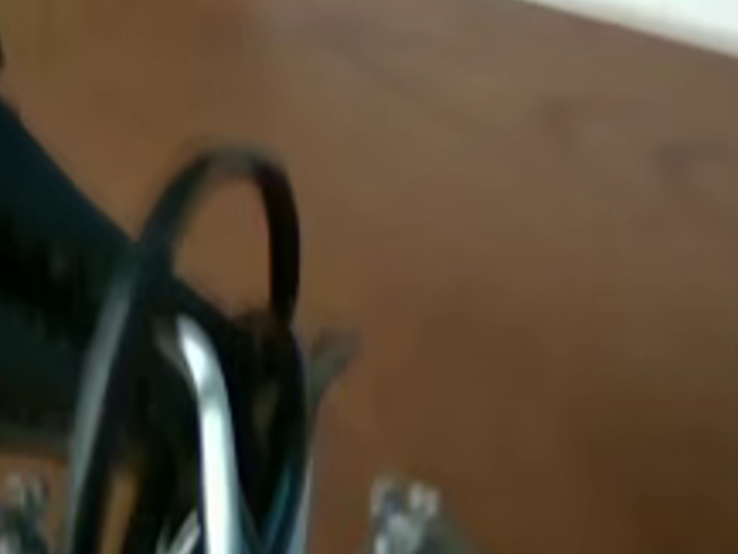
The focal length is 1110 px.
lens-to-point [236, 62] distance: 34 inches
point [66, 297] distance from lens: 6 inches
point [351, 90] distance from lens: 31 inches
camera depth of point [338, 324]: 24 inches
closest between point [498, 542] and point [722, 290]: Point [498, 542]
